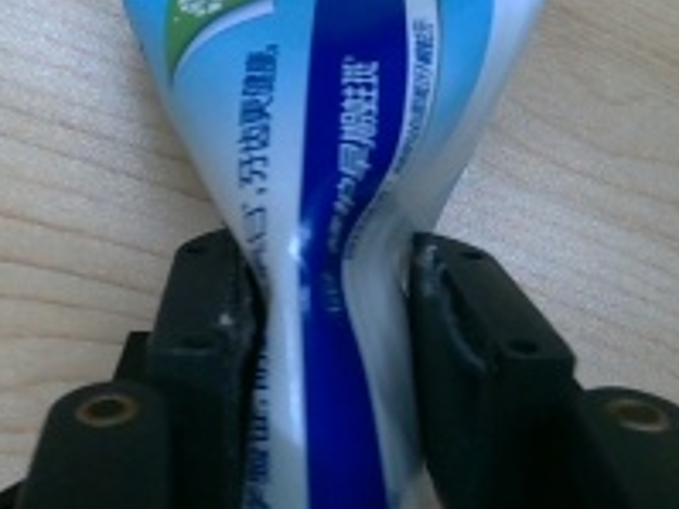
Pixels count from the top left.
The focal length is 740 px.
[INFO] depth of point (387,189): 9 cm
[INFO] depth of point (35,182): 11 cm
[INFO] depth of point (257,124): 9 cm
